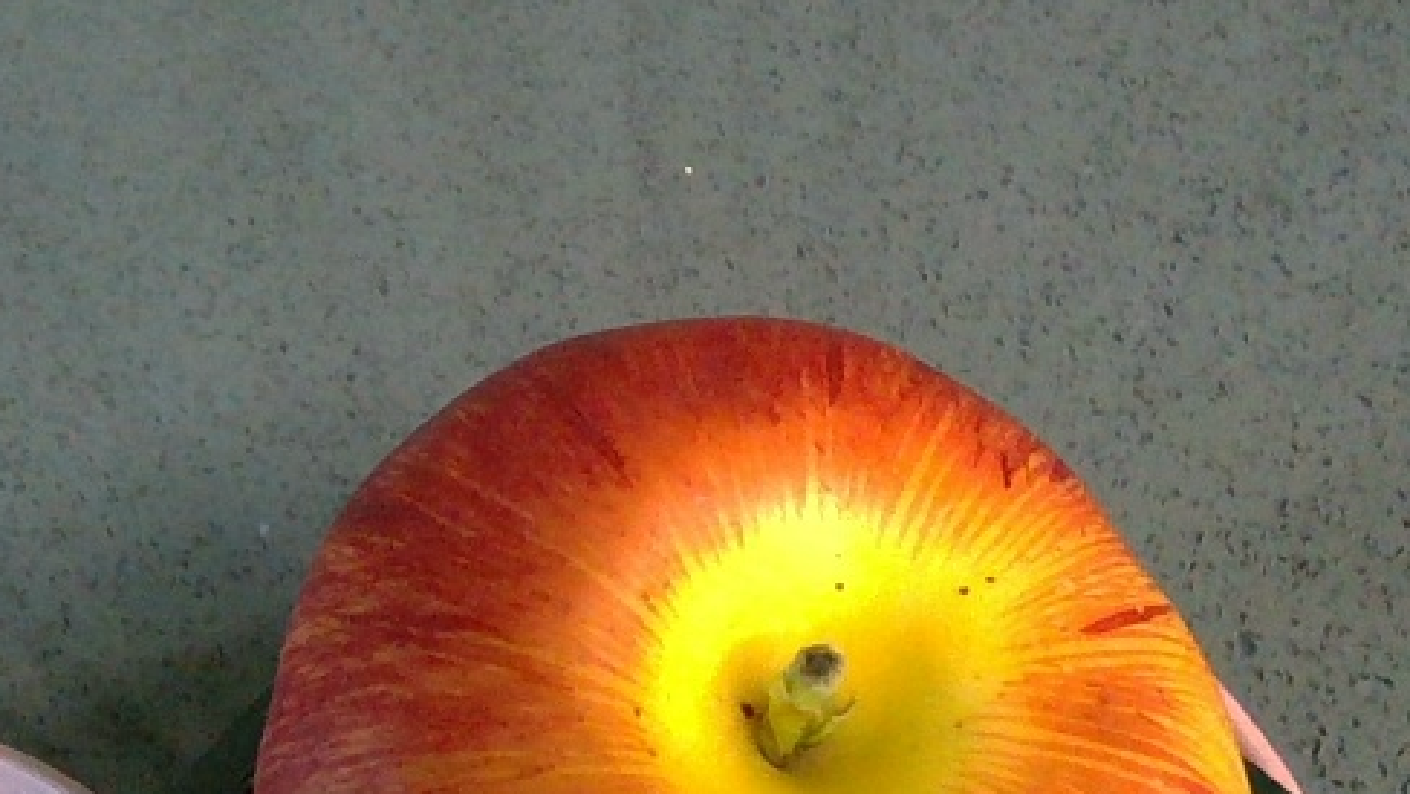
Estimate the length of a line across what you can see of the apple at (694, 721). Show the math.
Physical size ≈ 6.0 cm
Endpoints: (267, 721), (1226, 721)
Size in the image = 1226 - 267 = 959 px
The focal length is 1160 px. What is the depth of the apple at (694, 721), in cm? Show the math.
Depth = focal length × physical size / size in the image = 1160 × 6.0 / 959 = 7.3 cm
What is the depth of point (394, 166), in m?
0.307
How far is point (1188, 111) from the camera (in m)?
0.304
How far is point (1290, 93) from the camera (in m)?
0.305
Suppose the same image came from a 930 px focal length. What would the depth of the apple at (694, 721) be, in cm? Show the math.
Depth = focal length × physical size / size in the image = 930 × 6.0 / 959 = 5.8 cm
